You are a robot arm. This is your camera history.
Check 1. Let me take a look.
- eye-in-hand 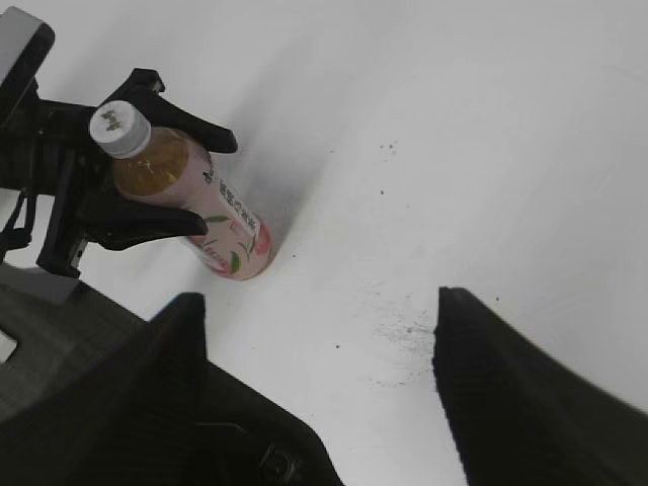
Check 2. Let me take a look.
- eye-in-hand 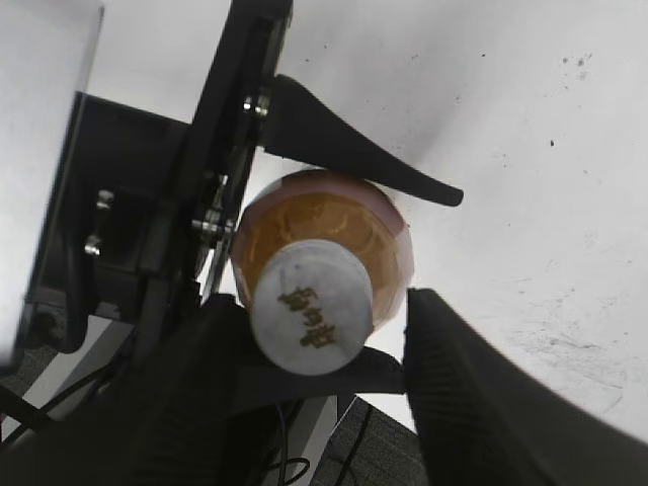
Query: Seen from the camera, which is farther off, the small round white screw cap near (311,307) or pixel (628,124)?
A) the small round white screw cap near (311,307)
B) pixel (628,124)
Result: B
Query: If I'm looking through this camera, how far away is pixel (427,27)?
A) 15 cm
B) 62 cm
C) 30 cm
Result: C
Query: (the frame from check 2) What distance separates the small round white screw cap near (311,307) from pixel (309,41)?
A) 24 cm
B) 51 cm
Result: A
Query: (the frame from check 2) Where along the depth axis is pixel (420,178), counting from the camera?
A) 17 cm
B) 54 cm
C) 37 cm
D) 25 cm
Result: A
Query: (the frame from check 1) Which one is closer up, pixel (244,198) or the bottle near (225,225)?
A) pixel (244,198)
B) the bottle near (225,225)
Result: B
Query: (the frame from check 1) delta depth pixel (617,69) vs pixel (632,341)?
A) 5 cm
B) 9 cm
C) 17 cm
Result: B
